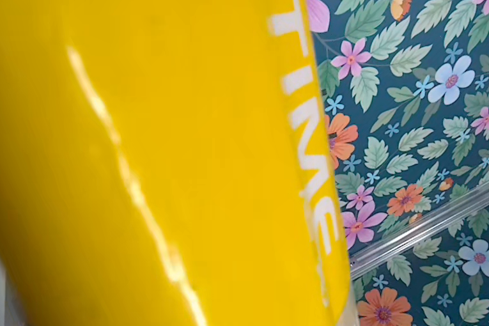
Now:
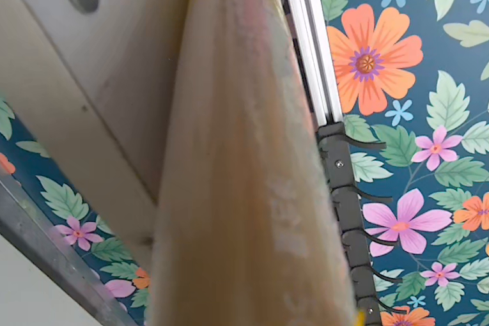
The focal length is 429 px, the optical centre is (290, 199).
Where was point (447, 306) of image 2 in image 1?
[366, 104]
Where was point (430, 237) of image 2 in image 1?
[332, 3]
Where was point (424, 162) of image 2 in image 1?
out of view
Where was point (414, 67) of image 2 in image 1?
out of view
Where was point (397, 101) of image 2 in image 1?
out of view
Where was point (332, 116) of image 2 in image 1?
out of view
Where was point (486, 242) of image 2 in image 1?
out of view
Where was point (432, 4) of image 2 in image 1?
out of view
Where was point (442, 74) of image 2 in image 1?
out of view
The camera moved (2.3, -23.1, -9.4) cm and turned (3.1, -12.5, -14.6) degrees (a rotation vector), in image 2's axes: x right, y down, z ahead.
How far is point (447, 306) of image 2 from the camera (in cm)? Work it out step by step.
In image 1: (366, 104)
Lens distortion: small, but non-square pixels can throw off triangulation
Estimated depth ~ 76.0 cm
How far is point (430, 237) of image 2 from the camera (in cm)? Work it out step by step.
In image 1: (332, 3)
Lens distortion: small, but non-square pixels can throw off triangulation
Estimated depth ~ 64.5 cm
